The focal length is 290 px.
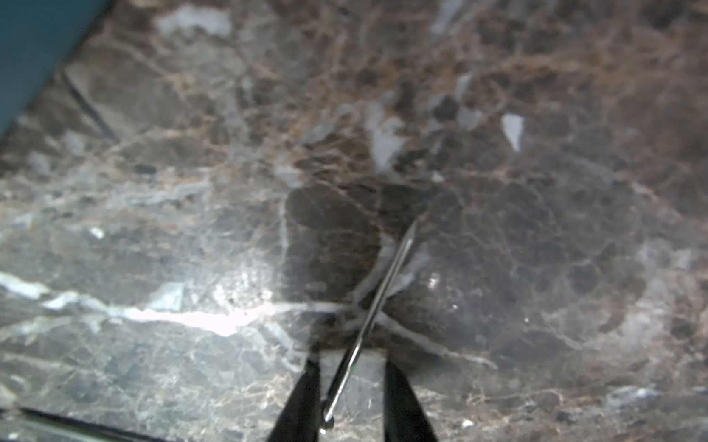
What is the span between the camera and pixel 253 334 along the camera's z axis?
0.293 ft

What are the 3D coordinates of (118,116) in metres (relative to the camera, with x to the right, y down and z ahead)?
(-0.055, -0.023, 0.065)

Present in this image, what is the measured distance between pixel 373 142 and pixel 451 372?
76mm

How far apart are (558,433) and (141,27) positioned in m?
0.173

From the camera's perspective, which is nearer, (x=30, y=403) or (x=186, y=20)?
(x=186, y=20)

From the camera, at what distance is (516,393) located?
0.331 ft

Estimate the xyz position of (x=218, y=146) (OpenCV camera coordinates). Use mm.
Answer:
(-33, -17, 69)

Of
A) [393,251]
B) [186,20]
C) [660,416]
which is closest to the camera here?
[186,20]

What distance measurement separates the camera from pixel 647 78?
66 mm

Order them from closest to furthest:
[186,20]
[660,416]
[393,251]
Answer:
[186,20]
[393,251]
[660,416]

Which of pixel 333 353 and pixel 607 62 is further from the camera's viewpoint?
pixel 333 353

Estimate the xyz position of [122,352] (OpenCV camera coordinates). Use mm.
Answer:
(-75, 40, 91)

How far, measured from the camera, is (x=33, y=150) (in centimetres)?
6.8

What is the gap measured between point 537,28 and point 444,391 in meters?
0.101

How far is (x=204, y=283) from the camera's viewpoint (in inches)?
3.23

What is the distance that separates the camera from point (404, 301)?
0.282 feet

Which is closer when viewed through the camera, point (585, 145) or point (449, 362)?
point (585, 145)

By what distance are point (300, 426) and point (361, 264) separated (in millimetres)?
40

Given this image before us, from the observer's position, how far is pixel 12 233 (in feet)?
0.246

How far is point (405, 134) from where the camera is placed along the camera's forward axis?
0.225 feet

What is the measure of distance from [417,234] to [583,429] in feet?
0.332

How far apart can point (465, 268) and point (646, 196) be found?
0.049 metres

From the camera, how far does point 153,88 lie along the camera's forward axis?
0.063 metres
